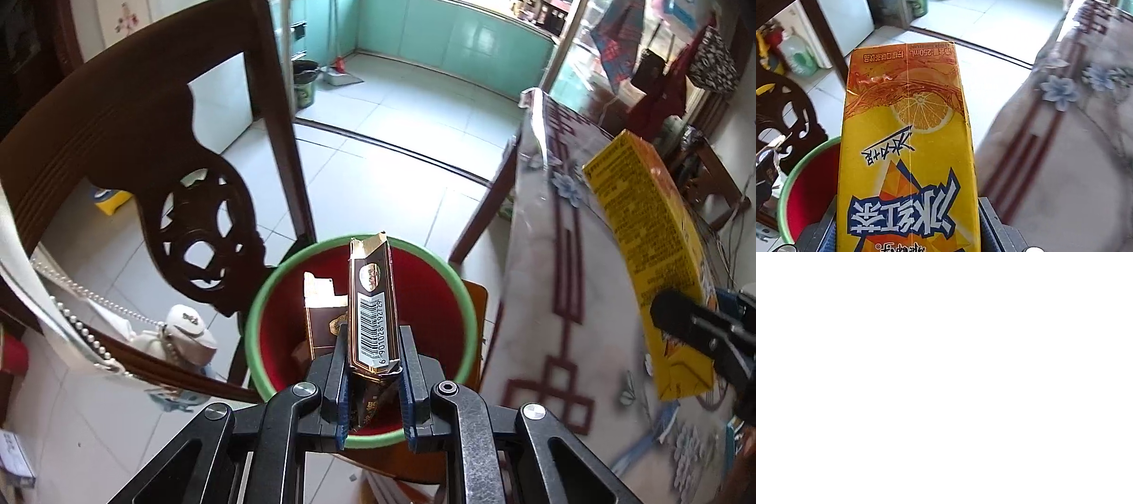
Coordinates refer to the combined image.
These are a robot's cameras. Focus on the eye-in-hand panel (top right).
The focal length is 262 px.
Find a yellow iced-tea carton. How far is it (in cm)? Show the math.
Position in the image: (908, 187)
Opposite edges: (837, 188), (975, 184)
Size in the image = √((975 - 837)² + (188 - 184)²) = 138 px
True size ≈ 5.4 cm
Depth = focal length × true size / size in the image = 262 × 5.4 / 138 = 10.3 cm
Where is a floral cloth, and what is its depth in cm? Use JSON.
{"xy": [1098, 145], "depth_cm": 26.2}
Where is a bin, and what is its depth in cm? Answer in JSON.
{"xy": [806, 183], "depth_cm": 43.6}
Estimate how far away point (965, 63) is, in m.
1.45
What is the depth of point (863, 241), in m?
0.09
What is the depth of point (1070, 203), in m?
0.23
